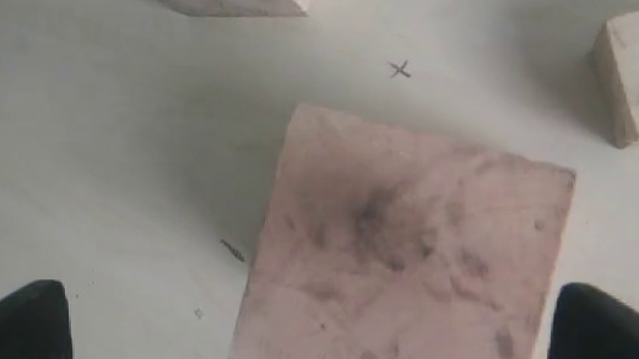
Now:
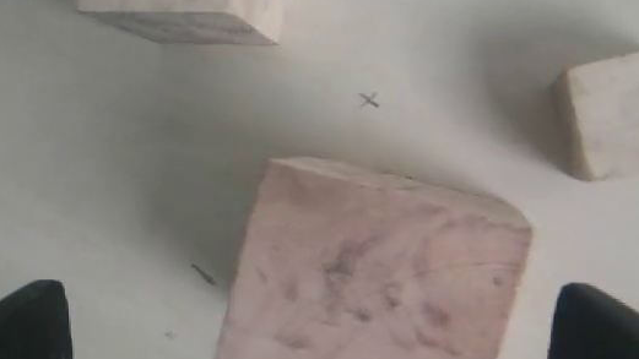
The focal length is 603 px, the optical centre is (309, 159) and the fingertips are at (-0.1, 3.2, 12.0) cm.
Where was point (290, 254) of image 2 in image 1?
[318, 199]
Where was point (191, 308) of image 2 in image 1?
[219, 284]
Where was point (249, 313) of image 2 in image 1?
[276, 261]
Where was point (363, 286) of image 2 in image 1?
[395, 233]
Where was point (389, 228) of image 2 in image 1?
[421, 171]
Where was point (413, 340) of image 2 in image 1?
[450, 291]
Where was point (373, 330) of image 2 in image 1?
[406, 280]
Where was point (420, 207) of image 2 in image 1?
[454, 148]
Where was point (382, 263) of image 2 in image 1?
[414, 208]
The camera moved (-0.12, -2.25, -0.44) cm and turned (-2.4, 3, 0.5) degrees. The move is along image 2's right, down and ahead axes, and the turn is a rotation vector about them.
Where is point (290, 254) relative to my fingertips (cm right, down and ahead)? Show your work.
Match in image 1: (318, 199)
Lens distortion: small
Corrected for the turn = (318, 199) rotated by (2.4, -3, -0.5) degrees = (287, 174)
Disparity in y = 174 − 254 = -80 px
Pixels from centre = 174 − 159 = 15 px
Depth = (focal length × move down − pixels from centre × move ahead) ÷ disparity = (603 × (-2.25) − 15 × (-0.44)) ÷ (-80) = (-1356.75 − (-6.6)) ÷ (-80) = -1350.15 ÷ (-80) = 16.9 cm
Right of the camera = (x − centre x) × depth ÷ focal length = (290 − 309) × 16.9 ÷ 603 = -0.5 cm
Down from the camera = (y − centre y) × depth ÷ focal length = (254 − 159) × 16.9 ÷ 603 = 2.7 cm
Offset = (right, down, depth) − fingertips = (-0.5, 2.7, 16.9) − (-0.1, 3.2, 12.0) = (-0.4, -0.5, 4.9) cm
Between the fingers? no
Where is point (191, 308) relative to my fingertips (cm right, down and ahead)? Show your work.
Match in image 1: (219, 284)
Lens distortion: small
Corrected for the turn = (219, 284) rotated by (2.4, -3, -0.5) degrees = (188, 260)
Disparity in y = 260 − 308 = -48 px
Pixels from centre = 260 − 159 = 101 px
Depth = (focal length × move down − pixels from centre × move ahead) ÷ disparity = (603 × (-2.25) − 101 × (-0.44)) ÷ (-48) = (-1356.75 − (-44.44)) ÷ (-48) = -1312.31 ÷ (-48) = 27.3 cm
Right of the camera = (x − centre x) × depth ÷ focal length = (191 − 309) × 27.3 ÷ 603 = -5.3 cm
Down from the camera = (y − centre y) × depth ÷ focal length = (308 − 159) × 27.3 ÷ 603 = 6.7 cm
Offset = (right, down, depth) − fingertips = (-5.3, 6.7, 27.3) − (-0.1, 3.2, 12.0) = (-5.2, 3.5, 15.3) cm
Between the fingers? no
